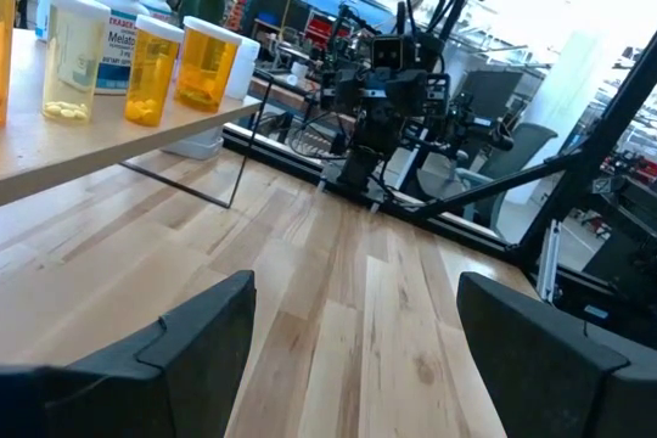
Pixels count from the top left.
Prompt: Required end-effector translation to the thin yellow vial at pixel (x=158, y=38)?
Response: 4.3 inches left; 3.1 inches up; 6.0 inches forward

